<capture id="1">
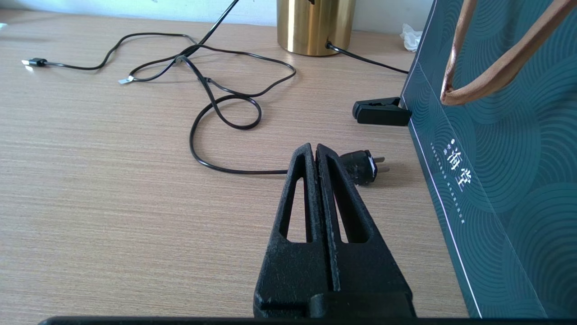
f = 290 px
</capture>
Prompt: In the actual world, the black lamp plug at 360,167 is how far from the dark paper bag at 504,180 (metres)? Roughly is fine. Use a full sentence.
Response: The 3D distance between the black lamp plug at 360,167 and the dark paper bag at 504,180 comes to 0.13 meters.

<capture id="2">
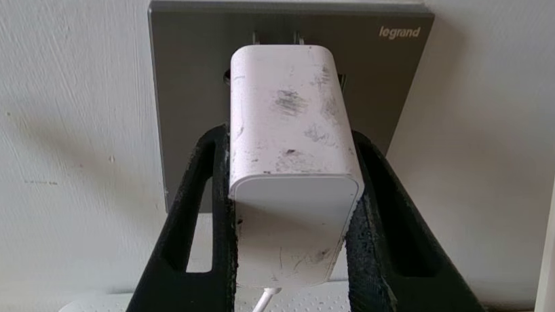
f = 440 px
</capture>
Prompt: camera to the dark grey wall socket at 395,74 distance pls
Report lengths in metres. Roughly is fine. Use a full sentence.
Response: Measured from the camera, the dark grey wall socket at 395,74 is 0.15 meters away.

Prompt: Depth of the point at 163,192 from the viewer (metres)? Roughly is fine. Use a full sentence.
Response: Looking through the camera, the point at 163,192 is about 0.18 meters away.

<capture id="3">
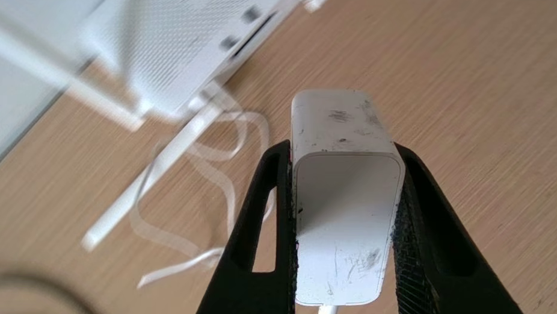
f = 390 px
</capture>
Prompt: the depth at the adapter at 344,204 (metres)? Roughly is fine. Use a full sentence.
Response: The camera is separated from the adapter at 344,204 by 0.10 meters.

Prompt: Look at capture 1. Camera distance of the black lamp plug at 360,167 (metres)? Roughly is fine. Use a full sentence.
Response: The distance from the camera to the black lamp plug at 360,167 comes out to 0.30 meters.

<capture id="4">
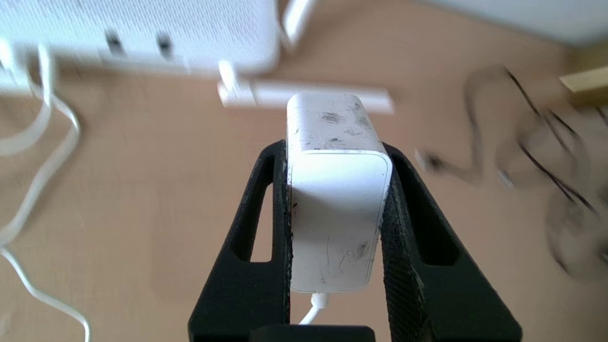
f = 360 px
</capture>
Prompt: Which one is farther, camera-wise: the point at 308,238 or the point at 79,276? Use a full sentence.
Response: From the camera's viewpoint, the farther of the point at 308,238 and the point at 79,276 is the point at 79,276.

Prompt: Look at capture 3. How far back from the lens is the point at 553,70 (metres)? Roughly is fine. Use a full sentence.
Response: The point at 553,70 sits 0.32 meters from the camera.

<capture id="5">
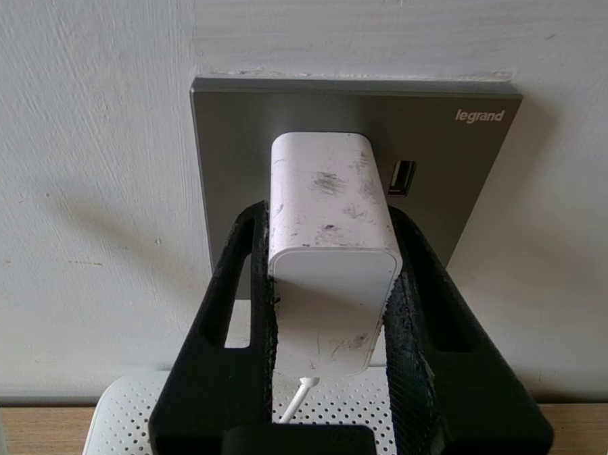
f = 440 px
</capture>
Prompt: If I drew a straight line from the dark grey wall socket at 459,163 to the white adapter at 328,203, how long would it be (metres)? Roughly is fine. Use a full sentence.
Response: The distance of the dark grey wall socket at 459,163 from the white adapter at 328,203 is about 0.05 meters.

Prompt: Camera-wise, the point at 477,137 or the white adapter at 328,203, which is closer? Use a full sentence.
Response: Looking at the point at 477,137 and the white adapter at 328,203, the camera sits closer to the white adapter at 328,203.

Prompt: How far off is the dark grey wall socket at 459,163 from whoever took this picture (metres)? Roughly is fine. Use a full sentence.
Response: The dark grey wall socket at 459,163 lies at roughly 0.13 meters from the camera.

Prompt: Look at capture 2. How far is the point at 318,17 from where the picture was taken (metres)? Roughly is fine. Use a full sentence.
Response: The point at 318,17 is at a depth of 0.13 meters.

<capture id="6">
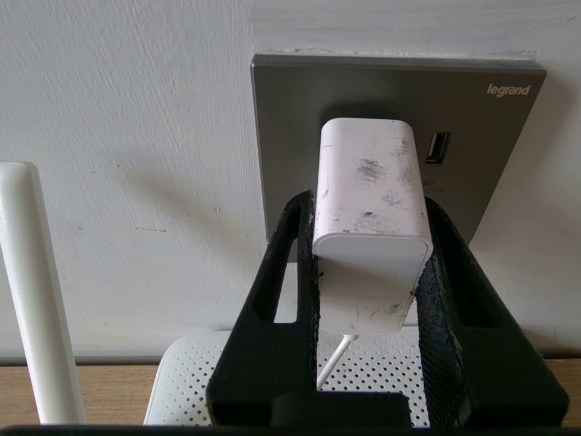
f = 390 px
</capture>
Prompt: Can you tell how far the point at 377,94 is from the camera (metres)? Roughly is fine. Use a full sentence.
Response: The range from the camera to the point at 377,94 is 0.12 meters.

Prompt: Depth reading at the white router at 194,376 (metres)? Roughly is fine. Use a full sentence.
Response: The range from the camera to the white router at 194,376 is 0.21 meters.

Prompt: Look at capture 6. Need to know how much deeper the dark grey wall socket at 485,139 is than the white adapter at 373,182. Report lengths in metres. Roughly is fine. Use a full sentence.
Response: Seen from the camera, the dark grey wall socket at 485,139 lies further off than the white adapter at 373,182 by about 0.02 meters.

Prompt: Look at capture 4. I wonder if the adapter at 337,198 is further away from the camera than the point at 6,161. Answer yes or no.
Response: No

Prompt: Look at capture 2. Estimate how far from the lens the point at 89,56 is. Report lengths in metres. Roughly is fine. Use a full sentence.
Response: The distance from the camera to the point at 89,56 comes out to 0.14 meters.

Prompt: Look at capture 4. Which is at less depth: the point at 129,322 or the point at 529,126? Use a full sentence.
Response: Comparing how far the point at 129,322 and the point at 529,126 are from the camera, the nearer is the point at 129,322.

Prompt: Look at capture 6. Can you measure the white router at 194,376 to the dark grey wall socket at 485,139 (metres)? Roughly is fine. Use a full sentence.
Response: Going straight from the white router at 194,376 to the dark grey wall socket at 485,139 covers 0.18 meters.

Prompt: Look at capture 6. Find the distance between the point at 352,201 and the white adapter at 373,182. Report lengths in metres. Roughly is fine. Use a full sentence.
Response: The white adapter at 373,182 lies at a distance from the point at 352,201 of about 0.01 meters.

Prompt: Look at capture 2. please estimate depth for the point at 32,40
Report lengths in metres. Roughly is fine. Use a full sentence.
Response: The point at 32,40 has a depth from the camera of 0.13 meters.

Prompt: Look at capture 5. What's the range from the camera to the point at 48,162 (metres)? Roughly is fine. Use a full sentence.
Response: Seen from the camera, the point at 48,162 lies at a depth of 0.13 meters.

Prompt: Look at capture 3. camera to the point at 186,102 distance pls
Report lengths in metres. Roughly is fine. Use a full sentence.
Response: Relative to the camera, the point at 186,102 sits at a depth of 0.33 meters.

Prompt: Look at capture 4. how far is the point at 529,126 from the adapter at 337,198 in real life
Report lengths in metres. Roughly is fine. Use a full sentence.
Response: The estimated distance from the point at 529,126 to the adapter at 337,198 is 0.54 meters.

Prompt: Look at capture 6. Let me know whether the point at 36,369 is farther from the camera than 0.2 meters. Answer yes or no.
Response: No

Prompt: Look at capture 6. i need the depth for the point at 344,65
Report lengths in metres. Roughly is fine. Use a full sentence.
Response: The scene depth at the point at 344,65 is 0.11 meters.

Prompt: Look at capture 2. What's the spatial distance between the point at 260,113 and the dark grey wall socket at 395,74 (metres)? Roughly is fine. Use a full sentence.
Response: As the crow flies, the point at 260,113 to the dark grey wall socket at 395,74 is 0.06 meters.

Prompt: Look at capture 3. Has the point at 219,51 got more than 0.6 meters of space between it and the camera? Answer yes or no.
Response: No

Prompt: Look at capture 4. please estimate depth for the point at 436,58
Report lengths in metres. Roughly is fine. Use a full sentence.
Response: Along the camera's viewing axis, the point at 436,58 is 0.42 meters out.

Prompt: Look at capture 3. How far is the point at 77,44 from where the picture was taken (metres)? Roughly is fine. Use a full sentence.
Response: Relative to the camera, the point at 77,44 sits at a depth of 0.36 meters.

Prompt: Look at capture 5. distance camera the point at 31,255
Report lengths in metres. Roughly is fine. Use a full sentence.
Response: The image puts the point at 31,255 at a depth of 0.16 meters.

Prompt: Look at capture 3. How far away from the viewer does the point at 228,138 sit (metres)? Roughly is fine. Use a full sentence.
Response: The distance from the camera to the point at 228,138 is 0.37 meters.

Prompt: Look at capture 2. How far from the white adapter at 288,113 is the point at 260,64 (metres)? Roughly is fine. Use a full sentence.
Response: A string stretched from the point at 260,64 to the white adapter at 288,113 would measure 0.02 meters.

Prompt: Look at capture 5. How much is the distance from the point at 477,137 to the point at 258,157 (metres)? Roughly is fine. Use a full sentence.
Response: Going straight from the point at 477,137 to the point at 258,157 covers 0.06 meters.

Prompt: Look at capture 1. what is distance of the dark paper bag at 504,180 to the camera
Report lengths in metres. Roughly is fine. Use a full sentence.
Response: The estimated depth of the dark paper bag at 504,180 from the camera is 0.19 meters.

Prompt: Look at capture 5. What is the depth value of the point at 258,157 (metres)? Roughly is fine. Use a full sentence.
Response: From where the picture was taken, the point at 258,157 is about 0.13 meters away.

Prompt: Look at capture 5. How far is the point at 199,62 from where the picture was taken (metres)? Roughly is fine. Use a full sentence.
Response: Measured from the camera, the point at 199,62 is 0.11 meters away.

